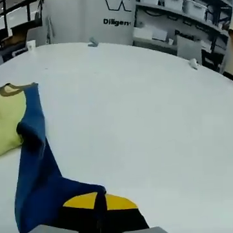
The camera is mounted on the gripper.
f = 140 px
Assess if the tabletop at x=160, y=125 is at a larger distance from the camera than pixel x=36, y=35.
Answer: no
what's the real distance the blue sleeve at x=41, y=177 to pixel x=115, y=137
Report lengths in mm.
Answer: 128 millimetres
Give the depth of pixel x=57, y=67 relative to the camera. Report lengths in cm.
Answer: 46.0 centimetres
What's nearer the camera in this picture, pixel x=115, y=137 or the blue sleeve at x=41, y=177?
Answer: the blue sleeve at x=41, y=177
